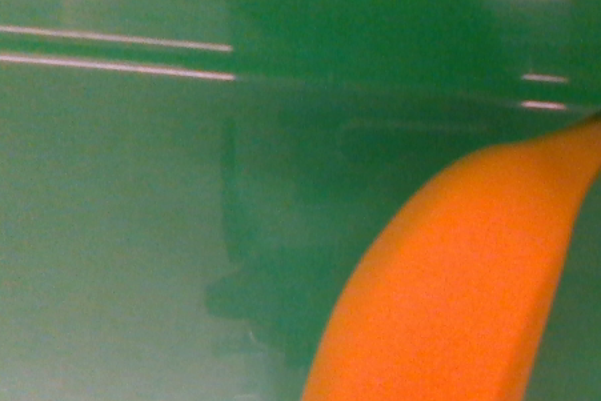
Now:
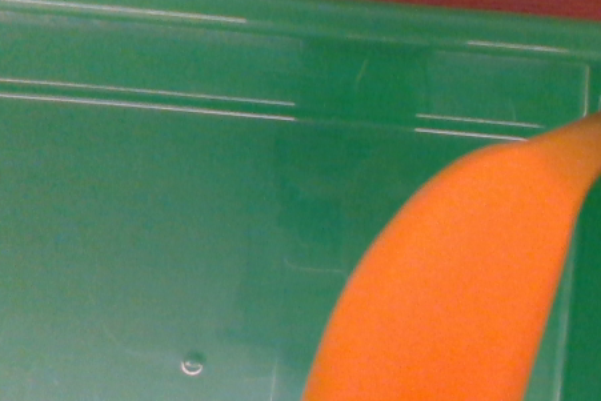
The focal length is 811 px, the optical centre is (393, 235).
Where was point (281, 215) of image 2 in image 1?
[232, 253]
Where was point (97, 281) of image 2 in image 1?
out of view
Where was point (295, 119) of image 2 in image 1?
[255, 79]
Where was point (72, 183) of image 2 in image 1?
out of view
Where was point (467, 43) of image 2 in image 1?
out of view
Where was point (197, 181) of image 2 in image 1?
[78, 194]
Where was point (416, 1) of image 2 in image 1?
out of view
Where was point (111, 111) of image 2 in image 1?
out of view
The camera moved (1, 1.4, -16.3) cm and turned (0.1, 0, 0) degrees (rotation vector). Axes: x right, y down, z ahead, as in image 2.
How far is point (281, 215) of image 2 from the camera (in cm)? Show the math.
Same point in image 1: (232, 253)
Lens distortion: small
Without the rotation = (232, 253) rotated by (-0.1, 0, 0) degrees = (232, 254)
Shift in x = 232 − 281 = -49 px
Pixels from centre = 232 − 393 = -161 px
Depth = (focal length × move right − pixels from centre × move ahead) / shift = (811 × 1 − (-161) × (-16.3)) / (-49) = (811 − 2624.3) / (-49) = -1813.3 / (-49) = 37.0 cm
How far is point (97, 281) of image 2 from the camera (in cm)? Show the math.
Same point in image 1: out of view, so can't triangulate
Depth by eye ≈ 36.6 cm
